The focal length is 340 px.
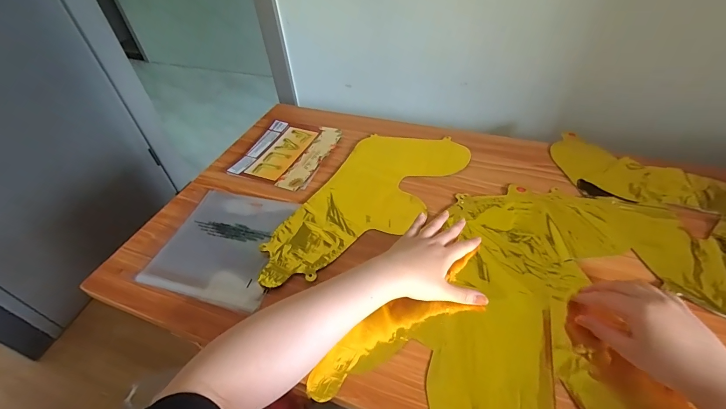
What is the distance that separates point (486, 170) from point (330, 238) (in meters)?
0.309

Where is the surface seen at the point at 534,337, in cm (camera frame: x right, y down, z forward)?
(20.4, 15.8, 40.1)

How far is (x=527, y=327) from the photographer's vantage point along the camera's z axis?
41.0cm

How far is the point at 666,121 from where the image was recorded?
0.674 m

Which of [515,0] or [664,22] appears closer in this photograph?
[664,22]

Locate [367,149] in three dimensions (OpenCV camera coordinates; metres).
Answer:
(0.010, -0.107, 0.657)

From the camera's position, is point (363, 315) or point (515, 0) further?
point (515, 0)

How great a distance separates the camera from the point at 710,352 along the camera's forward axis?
0.304m

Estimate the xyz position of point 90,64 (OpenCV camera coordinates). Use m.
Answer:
(-0.970, -0.498, 1.203)

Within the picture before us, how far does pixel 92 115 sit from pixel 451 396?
144.6 centimetres

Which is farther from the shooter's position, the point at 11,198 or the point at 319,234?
the point at 11,198

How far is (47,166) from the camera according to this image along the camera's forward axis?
1118 mm

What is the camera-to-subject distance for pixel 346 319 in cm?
38.9

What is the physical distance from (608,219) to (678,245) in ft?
0.285

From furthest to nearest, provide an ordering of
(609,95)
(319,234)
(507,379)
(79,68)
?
(79,68) > (609,95) > (319,234) > (507,379)

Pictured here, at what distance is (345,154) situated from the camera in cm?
68.7

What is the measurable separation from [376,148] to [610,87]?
0.510m

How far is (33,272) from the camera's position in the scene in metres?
1.274

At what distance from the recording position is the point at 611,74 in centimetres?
69.8

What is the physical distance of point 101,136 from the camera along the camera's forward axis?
127.9cm

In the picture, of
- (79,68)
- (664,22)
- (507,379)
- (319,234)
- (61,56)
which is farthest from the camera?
(79,68)

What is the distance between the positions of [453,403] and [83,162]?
149.5 centimetres

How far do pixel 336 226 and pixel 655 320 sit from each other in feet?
1.333
